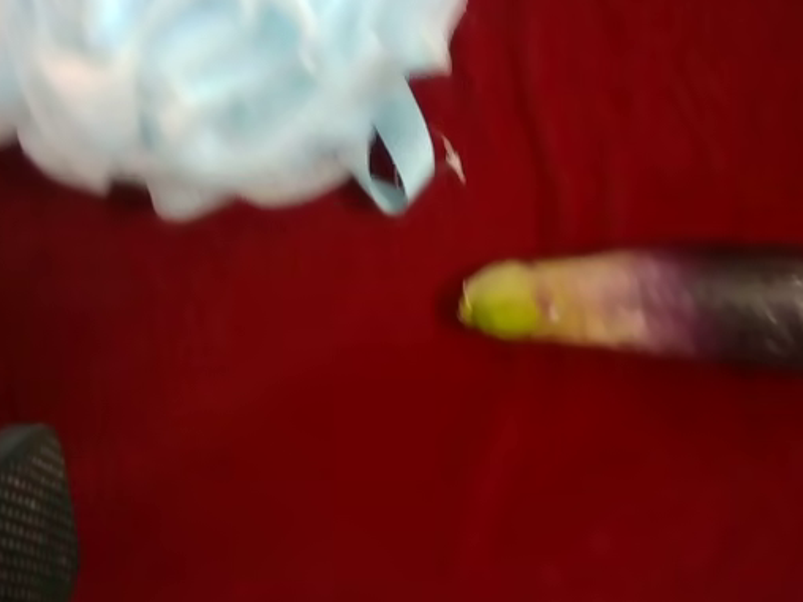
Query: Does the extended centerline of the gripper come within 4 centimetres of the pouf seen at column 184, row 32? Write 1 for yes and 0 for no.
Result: 0
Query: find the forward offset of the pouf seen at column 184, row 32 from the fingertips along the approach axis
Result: around 0.147 metres
